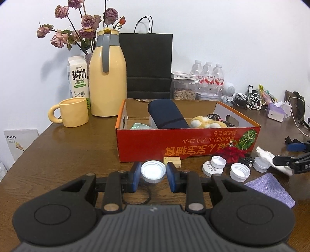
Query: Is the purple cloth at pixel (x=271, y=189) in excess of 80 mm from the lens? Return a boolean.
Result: True
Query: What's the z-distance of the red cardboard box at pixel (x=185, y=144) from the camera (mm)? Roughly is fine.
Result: 263
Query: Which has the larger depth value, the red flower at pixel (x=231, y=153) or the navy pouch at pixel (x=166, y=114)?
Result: navy pouch
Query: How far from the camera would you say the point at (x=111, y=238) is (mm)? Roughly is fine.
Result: 39
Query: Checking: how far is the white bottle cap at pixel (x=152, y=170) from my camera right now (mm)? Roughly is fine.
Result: 153
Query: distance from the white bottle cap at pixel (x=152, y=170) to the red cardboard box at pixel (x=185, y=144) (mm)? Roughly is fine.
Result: 126
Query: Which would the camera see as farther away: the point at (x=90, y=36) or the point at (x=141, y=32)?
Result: point at (x=141, y=32)
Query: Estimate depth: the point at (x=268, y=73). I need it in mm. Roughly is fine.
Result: 734
